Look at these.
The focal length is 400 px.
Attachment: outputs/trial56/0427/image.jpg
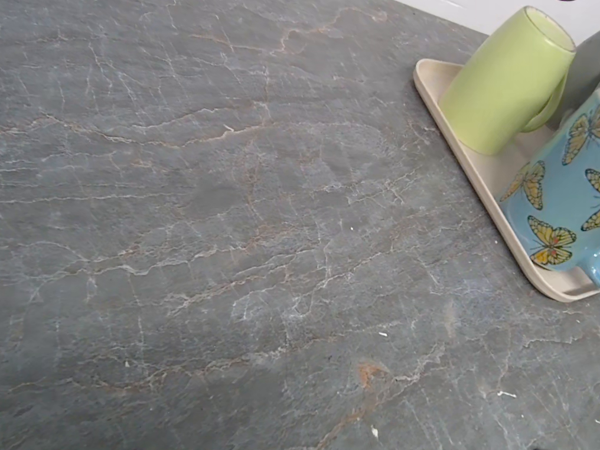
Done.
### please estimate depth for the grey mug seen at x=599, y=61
Around 41 cm

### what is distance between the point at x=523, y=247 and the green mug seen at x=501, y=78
Around 14 cm

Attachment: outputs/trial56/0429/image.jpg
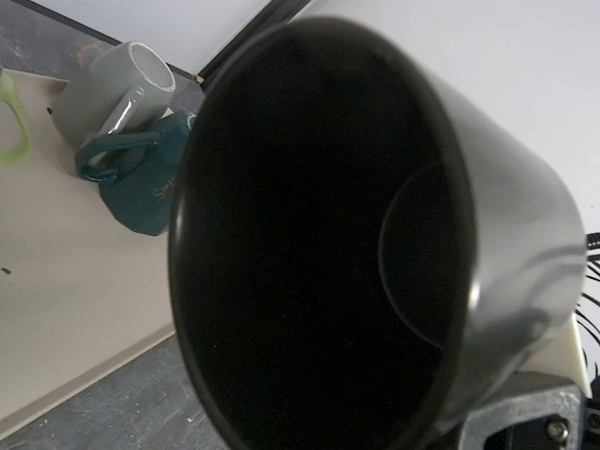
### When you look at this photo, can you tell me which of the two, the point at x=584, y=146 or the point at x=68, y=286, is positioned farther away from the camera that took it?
The point at x=584, y=146

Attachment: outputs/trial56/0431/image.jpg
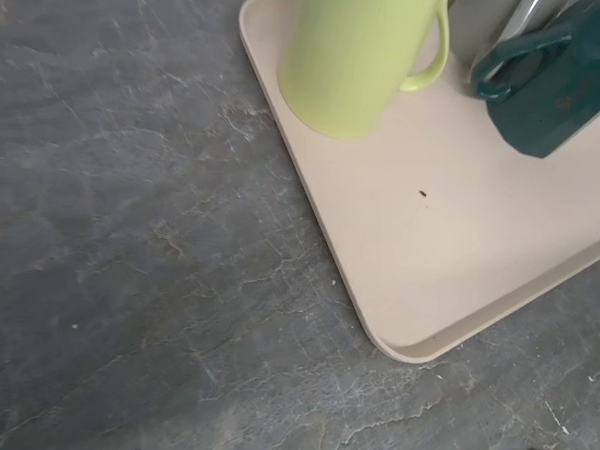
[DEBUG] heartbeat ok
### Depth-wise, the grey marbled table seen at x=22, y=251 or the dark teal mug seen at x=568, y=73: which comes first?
The grey marbled table

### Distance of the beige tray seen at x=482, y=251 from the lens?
Around 29 cm

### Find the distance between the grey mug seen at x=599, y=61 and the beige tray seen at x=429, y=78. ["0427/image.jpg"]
Around 20 cm

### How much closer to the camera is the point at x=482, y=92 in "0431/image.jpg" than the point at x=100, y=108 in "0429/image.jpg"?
6 cm

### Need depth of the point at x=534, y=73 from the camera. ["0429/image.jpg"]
Around 54 cm

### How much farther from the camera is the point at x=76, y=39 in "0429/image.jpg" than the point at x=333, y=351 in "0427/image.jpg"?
30 cm

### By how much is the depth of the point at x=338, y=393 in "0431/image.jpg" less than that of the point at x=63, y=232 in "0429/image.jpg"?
14 cm

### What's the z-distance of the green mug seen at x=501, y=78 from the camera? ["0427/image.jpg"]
Around 33 cm

